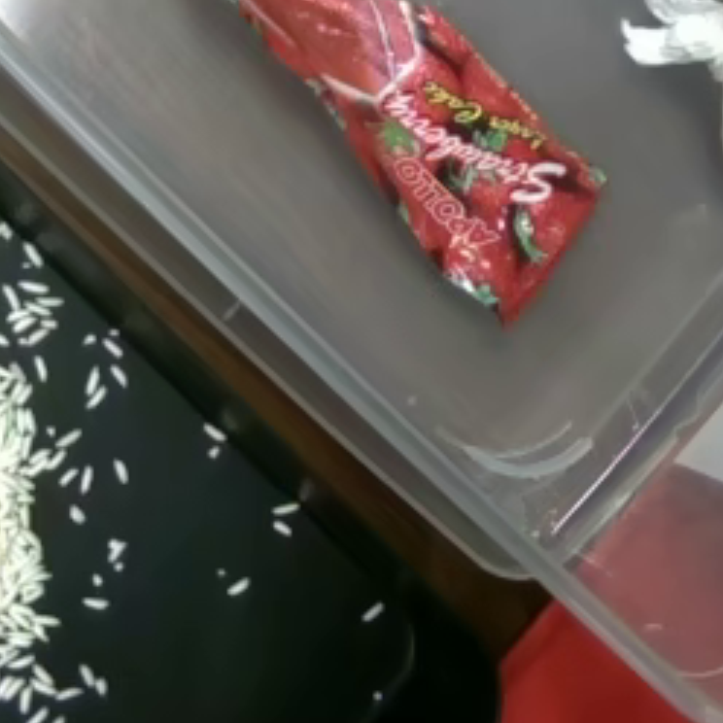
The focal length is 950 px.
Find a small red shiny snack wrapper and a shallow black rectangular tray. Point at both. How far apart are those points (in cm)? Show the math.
Small red shiny snack wrapper: pixel (494, 188), depth ≈ 26.0 cm
Shallow black rectangular tray: pixel (281, 680), depth ≈ 25.0 cm
Gap across the image ≈ 14.3 cm
Depth gap = 26.0 − 25.0 = 1.0 cm
Total distance = √(gap across the image² + depth gap²) = √(14.3² + 1.0²) = 14.3 cm
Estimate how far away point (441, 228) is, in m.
0.254
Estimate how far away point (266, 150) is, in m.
0.254
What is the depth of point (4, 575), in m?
0.230
